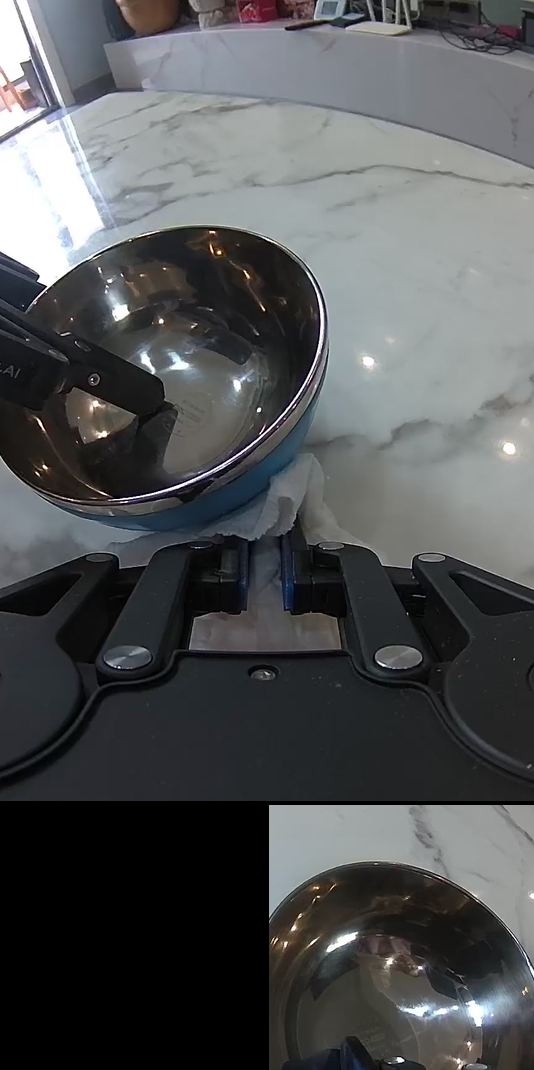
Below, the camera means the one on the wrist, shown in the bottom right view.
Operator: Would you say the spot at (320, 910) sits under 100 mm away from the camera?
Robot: No
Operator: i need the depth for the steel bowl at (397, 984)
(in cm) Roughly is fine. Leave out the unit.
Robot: 18
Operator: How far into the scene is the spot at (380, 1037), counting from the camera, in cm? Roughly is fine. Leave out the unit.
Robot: 17
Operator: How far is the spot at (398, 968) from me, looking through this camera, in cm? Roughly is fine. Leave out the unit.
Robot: 18
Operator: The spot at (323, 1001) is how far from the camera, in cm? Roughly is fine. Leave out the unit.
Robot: 15
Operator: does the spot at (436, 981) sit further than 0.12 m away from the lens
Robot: Yes
